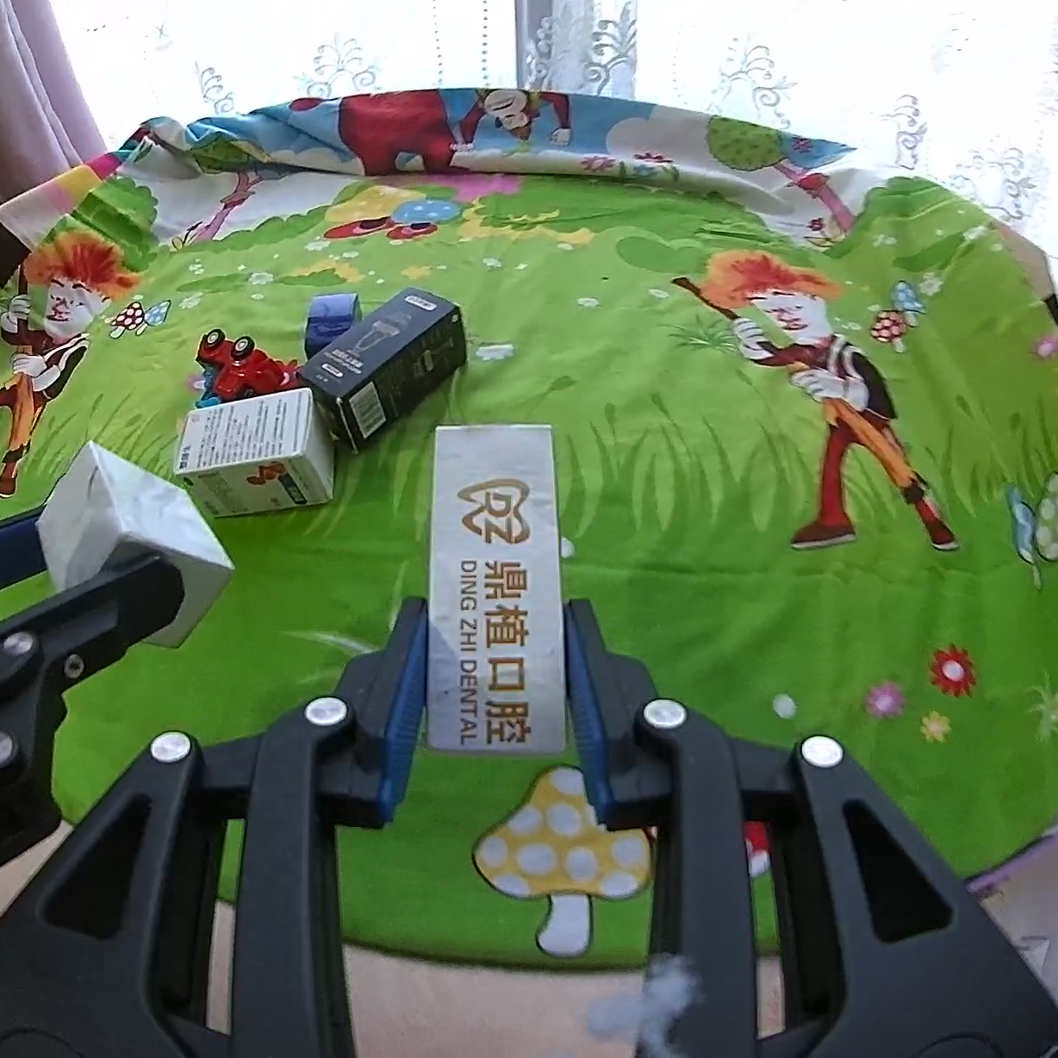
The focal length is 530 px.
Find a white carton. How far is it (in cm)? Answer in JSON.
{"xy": [497, 678], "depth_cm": 10.6}
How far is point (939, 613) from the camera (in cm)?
19.3
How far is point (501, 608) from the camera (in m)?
0.113
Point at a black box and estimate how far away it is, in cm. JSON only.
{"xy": [368, 379], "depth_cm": 23.5}
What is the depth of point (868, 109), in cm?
38.5
